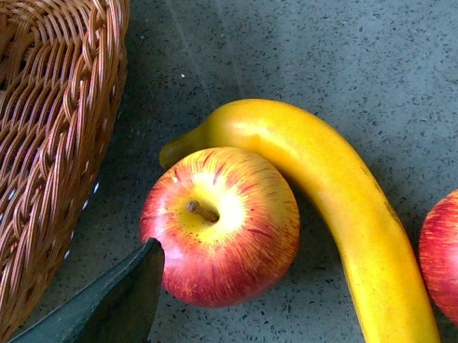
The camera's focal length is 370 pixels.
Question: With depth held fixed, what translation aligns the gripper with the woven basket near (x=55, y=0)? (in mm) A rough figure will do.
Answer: 160 to the left; 46 up

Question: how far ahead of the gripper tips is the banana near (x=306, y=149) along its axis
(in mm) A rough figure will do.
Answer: 92

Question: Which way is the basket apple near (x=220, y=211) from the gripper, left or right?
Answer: left

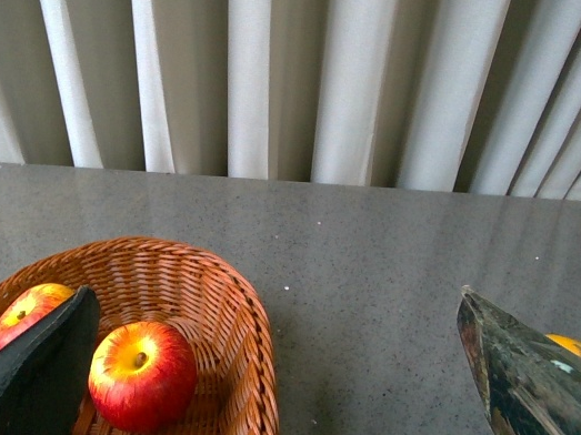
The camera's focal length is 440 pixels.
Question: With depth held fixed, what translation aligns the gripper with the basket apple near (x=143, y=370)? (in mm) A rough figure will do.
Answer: 66 to the left; 159 down

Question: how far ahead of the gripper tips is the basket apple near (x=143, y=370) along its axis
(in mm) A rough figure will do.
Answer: 114

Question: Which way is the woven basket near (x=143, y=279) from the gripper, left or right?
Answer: left

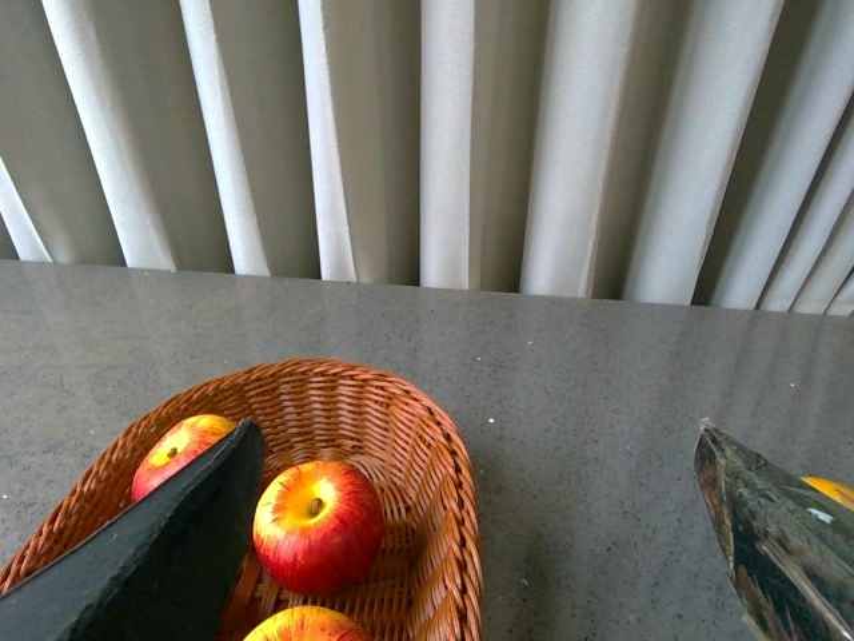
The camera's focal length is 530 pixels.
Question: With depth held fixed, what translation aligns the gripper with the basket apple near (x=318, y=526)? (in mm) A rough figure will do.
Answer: 65 to the left; 158 down

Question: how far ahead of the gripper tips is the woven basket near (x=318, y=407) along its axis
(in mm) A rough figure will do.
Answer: 250

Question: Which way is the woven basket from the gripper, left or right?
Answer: left

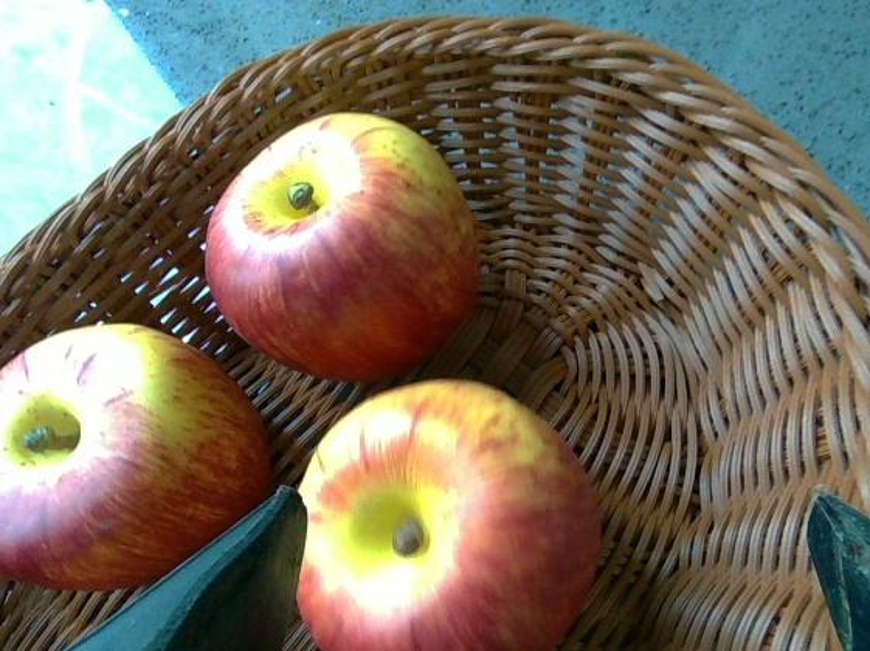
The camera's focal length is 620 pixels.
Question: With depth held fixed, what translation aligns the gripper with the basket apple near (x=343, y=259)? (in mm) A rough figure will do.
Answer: 45 to the left; 20 up

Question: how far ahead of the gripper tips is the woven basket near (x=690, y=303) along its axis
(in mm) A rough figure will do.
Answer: 115

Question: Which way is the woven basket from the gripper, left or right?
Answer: right

